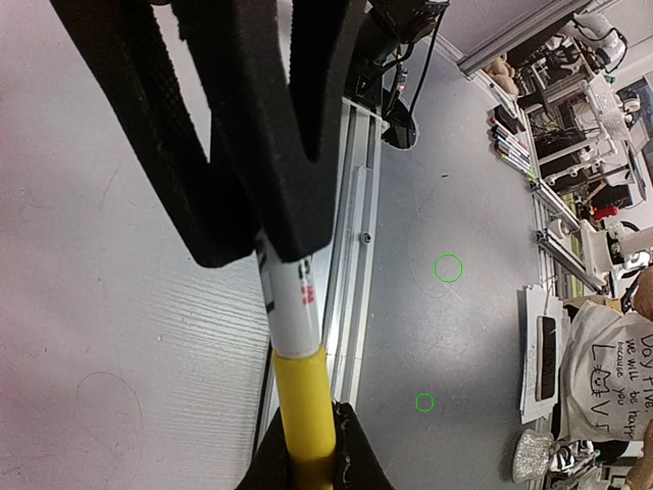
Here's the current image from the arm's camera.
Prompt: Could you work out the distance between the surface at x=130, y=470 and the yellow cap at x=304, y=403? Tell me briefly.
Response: Roughly 24.8 centimetres.

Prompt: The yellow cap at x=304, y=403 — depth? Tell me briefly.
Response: That's 6.3 centimetres.

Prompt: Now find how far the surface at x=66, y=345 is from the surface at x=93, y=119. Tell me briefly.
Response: Around 19.3 centimetres.

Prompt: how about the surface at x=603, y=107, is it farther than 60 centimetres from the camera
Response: yep

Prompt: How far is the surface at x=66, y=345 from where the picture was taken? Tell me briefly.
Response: Depth: 20.5 centimetres.

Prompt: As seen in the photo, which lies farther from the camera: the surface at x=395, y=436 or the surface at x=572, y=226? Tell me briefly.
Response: Looks like the surface at x=572, y=226.

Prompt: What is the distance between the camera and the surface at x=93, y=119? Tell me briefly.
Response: Roughly 25.4 centimetres from the viewpoint.

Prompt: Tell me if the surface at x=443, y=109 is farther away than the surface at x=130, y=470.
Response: yep

